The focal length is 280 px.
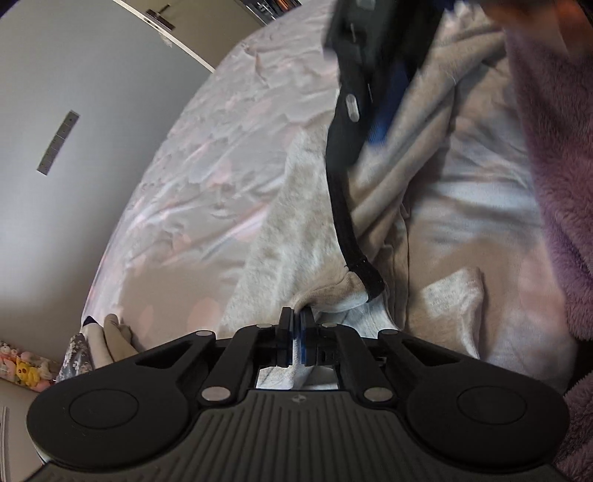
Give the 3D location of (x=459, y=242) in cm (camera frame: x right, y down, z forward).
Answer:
(11.5, -0.5, 17.7)

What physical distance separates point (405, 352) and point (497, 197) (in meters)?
0.163

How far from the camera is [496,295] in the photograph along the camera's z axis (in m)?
0.148

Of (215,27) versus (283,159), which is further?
(215,27)

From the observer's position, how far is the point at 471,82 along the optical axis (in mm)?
198

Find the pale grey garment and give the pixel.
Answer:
(315, 230)

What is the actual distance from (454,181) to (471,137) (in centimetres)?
4.7

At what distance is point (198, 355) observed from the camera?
0.076 meters

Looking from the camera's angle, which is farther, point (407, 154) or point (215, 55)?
point (215, 55)

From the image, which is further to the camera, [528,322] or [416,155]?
[416,155]

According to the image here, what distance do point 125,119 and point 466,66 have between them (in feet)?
5.613

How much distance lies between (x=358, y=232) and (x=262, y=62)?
0.592 meters

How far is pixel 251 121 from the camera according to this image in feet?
1.499

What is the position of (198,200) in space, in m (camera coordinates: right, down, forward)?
(-0.178, -0.087, 0.464)

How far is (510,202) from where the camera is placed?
6.30 inches

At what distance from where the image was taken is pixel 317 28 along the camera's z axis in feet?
1.500

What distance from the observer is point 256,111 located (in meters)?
0.461

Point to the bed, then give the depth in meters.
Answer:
(178, 208), 0.508 meters

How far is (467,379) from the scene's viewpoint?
0.060 metres
